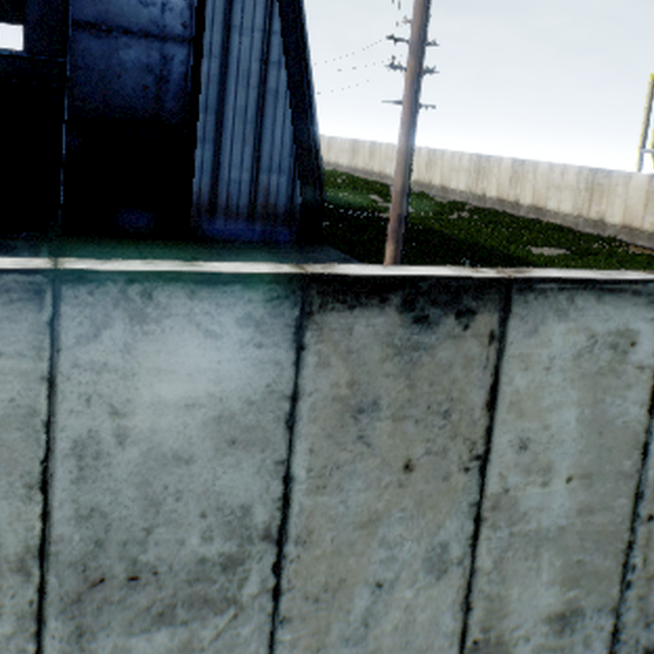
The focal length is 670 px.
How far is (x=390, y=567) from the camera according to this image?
13.5 ft

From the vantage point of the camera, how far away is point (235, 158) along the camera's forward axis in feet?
67.3

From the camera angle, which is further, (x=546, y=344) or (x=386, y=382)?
(x=546, y=344)

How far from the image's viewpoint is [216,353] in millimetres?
3327

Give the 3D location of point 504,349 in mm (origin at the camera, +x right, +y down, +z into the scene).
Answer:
(1004, 91, 3968)

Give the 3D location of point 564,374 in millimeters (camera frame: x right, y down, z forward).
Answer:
(1411, 242, 4188)

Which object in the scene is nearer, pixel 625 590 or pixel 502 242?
pixel 625 590

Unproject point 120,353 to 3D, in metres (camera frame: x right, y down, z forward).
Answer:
(-0.97, 0.10, 3.15)

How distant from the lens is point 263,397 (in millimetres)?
3493

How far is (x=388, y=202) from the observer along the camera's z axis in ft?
145

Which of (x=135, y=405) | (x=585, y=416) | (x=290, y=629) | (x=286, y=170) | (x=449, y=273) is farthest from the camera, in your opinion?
(x=286, y=170)

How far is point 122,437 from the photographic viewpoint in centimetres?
328

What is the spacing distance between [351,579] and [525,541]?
1158 millimetres

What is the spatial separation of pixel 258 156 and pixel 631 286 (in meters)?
17.9

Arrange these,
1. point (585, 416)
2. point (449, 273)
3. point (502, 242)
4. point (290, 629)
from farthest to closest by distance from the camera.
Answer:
point (502, 242)
point (585, 416)
point (290, 629)
point (449, 273)

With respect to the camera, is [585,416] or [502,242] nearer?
[585,416]

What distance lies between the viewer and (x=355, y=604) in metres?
4.11

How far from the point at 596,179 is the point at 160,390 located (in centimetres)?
3815

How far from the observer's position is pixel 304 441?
366 cm

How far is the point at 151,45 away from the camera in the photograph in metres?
18.5

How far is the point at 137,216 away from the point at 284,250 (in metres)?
4.61

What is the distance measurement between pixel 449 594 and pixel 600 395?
1501 mm

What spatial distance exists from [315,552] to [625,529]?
219cm
